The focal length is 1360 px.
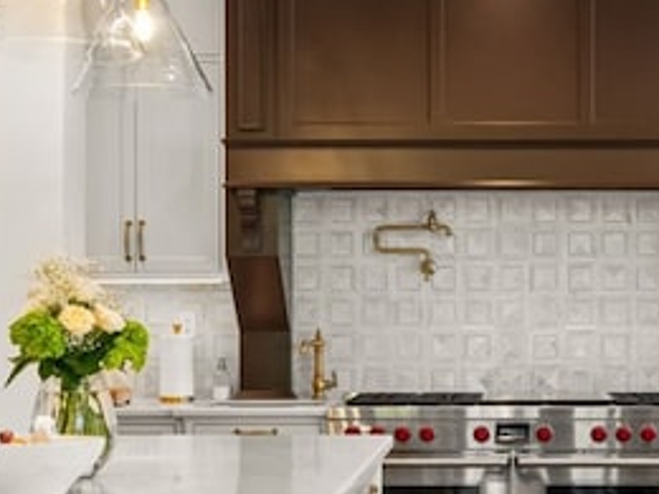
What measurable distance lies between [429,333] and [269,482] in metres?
2.95

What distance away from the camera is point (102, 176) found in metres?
5.83

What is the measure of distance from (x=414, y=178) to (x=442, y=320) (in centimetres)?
77

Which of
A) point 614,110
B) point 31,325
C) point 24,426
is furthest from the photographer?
point 614,110

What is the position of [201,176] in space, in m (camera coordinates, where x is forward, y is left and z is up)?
(5.75, 0.52, 0.29)

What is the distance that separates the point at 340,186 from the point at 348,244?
0.53 metres

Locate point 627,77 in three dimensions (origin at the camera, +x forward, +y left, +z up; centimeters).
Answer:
(545, -120, 69)

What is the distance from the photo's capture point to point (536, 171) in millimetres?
5468

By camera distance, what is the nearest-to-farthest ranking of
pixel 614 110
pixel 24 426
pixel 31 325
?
1. pixel 31 325
2. pixel 24 426
3. pixel 614 110

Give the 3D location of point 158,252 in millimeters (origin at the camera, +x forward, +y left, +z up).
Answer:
(5772, 696, -24)

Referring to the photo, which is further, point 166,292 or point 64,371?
point 166,292

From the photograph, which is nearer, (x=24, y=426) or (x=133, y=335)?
(x=133, y=335)

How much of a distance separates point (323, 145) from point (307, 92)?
0.74ft

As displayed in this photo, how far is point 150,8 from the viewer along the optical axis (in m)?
3.25

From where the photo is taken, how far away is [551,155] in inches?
216

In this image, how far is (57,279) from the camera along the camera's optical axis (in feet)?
10.1

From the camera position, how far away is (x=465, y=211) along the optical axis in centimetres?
598

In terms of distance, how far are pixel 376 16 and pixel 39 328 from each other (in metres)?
2.92

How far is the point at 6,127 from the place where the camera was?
4.56 m

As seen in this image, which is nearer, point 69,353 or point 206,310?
point 69,353

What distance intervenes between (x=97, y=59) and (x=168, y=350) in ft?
8.63

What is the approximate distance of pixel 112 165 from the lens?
5.81 m

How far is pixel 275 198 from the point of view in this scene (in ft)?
18.8
